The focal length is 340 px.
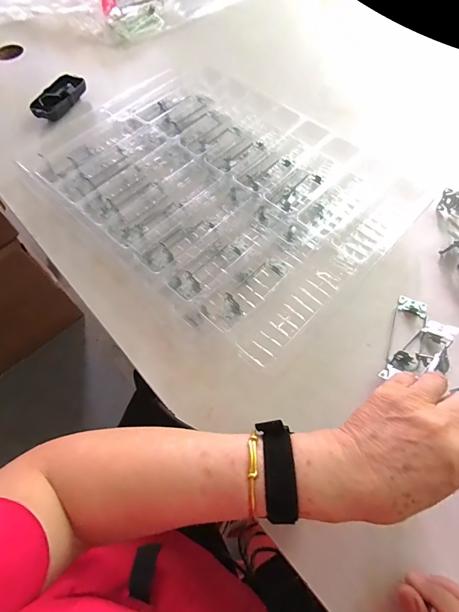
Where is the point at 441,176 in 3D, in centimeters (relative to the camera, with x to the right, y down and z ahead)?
(31.7, -19.4, 50.8)

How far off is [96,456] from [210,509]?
0.307 feet

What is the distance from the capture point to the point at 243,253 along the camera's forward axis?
0.421 meters

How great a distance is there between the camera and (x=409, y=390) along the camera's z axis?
10.50 inches

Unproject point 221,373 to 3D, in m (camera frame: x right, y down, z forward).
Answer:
(-0.009, 0.076, 0.381)

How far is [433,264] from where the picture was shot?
445 mm

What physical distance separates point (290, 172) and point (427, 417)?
1.187 ft

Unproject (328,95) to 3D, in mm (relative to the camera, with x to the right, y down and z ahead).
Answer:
(177, -376, 606)

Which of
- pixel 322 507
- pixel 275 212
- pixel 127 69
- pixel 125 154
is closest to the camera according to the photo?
pixel 322 507

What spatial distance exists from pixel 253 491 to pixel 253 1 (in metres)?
0.962

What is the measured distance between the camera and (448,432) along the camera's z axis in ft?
0.773

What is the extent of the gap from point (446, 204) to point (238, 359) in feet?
1.224

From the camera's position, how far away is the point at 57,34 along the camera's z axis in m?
0.713

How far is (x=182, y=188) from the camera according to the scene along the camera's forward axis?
1.549 feet

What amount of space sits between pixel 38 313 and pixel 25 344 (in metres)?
0.117

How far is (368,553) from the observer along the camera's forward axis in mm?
310

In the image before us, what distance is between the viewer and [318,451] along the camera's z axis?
0.805 ft

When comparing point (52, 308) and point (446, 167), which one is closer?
point (446, 167)

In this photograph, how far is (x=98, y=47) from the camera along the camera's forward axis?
2.271 ft

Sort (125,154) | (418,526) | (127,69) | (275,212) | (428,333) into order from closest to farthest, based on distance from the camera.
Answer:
1. (418,526)
2. (428,333)
3. (275,212)
4. (125,154)
5. (127,69)

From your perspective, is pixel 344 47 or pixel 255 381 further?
pixel 344 47

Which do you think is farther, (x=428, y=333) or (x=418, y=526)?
(x=428, y=333)

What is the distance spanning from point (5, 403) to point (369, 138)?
4.582 ft
